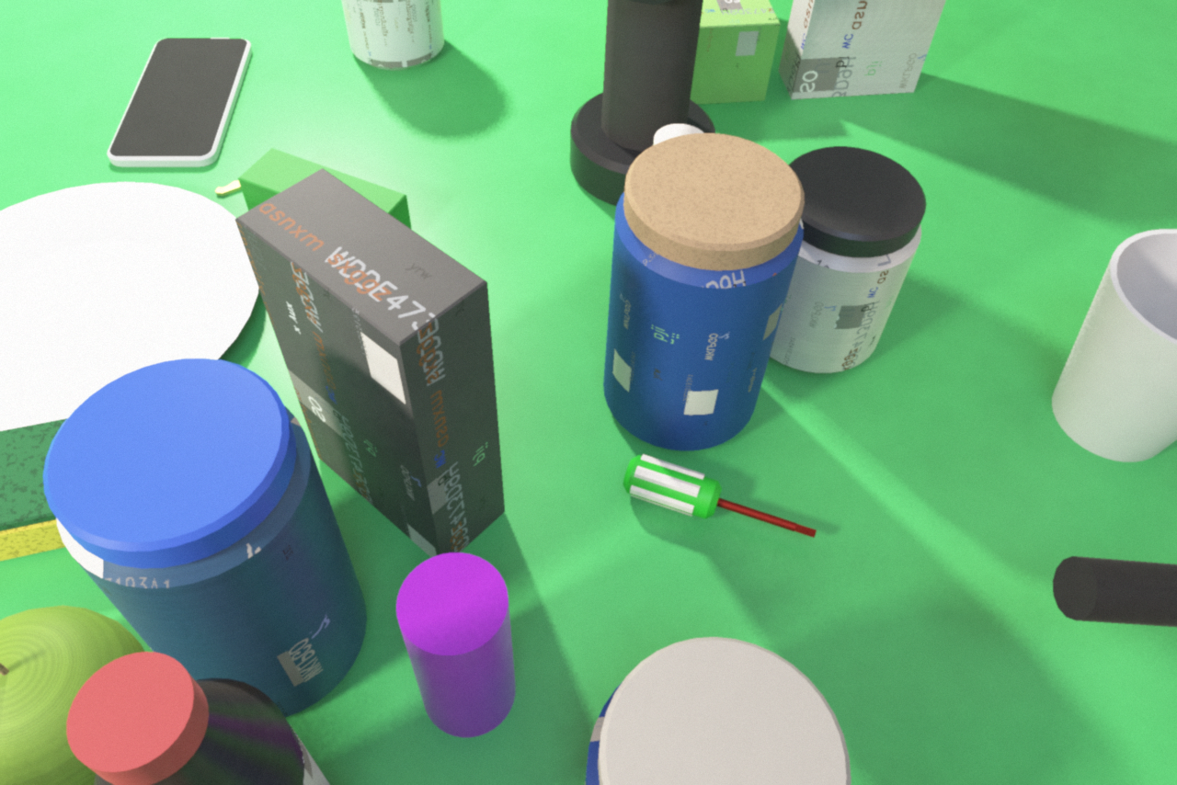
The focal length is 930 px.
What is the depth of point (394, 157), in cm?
63.5
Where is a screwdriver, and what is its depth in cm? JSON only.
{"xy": [690, 492], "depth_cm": 45.3}
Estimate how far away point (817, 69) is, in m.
0.673
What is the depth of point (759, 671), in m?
0.321
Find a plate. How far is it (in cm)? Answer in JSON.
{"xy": [112, 290], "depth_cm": 54.5}
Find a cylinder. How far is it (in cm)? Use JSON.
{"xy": [459, 642], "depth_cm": 33.0}
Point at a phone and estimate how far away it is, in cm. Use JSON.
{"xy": [182, 103], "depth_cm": 65.2}
